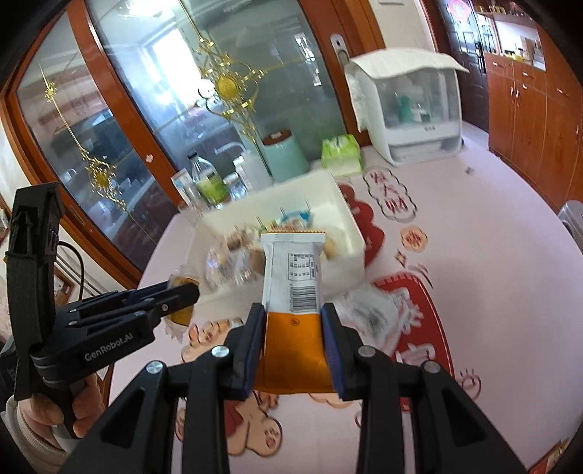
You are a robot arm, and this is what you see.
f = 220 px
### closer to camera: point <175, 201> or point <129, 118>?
Point <129, 118>.

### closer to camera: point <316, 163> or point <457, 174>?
Point <457, 174>.

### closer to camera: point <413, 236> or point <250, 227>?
Point <413, 236>.

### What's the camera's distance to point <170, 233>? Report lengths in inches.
~28.3 in.

